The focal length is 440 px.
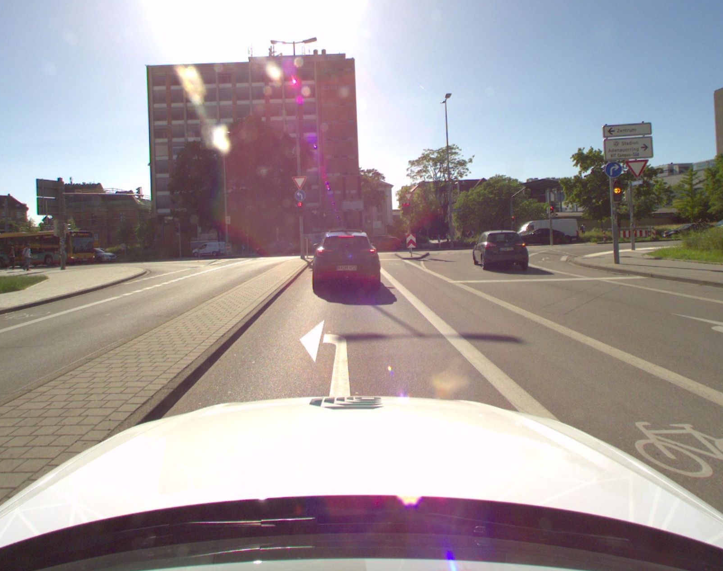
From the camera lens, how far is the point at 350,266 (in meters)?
11.0

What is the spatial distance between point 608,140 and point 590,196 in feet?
147

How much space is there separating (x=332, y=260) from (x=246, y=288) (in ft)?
7.93

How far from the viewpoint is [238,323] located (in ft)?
22.8

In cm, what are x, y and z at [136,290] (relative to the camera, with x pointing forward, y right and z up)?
(1347, -713, -14)

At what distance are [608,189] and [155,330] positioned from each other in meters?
58.8

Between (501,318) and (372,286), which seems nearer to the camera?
(501,318)

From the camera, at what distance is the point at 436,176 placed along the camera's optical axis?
76.5 metres

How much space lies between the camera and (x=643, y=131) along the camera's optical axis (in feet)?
52.9

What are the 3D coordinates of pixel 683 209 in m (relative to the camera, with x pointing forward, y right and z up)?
(68.09, 48.66, 11.62)

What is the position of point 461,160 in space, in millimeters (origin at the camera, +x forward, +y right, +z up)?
(78356, 17893, 22512)

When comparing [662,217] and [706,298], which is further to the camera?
[662,217]

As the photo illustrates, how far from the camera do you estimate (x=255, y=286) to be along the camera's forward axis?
38.4 feet

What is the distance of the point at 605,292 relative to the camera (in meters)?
10.8

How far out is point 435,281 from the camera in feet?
44.1

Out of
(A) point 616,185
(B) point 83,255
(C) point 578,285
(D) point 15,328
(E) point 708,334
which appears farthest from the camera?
(A) point 616,185

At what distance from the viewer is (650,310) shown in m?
8.37

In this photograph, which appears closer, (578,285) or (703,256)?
(578,285)

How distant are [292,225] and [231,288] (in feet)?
174

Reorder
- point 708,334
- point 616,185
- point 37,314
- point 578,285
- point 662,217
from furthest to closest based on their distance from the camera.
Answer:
point 662,217 > point 616,185 > point 578,285 > point 37,314 > point 708,334

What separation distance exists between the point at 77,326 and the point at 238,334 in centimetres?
366

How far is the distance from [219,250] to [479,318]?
48249mm

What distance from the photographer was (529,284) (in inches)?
494
